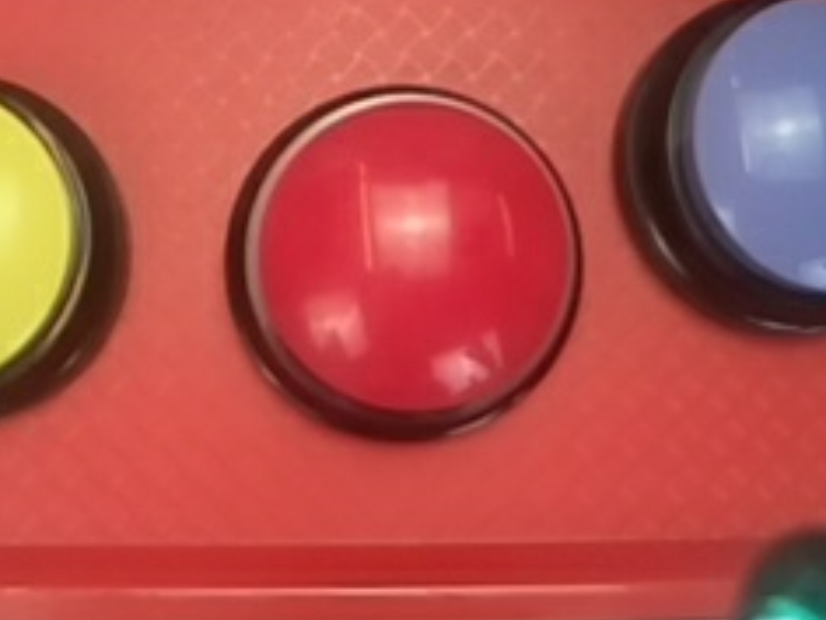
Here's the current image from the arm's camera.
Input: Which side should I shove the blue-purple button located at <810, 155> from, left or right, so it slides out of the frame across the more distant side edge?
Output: right
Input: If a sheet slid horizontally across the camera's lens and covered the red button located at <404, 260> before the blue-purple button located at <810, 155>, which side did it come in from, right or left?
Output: left
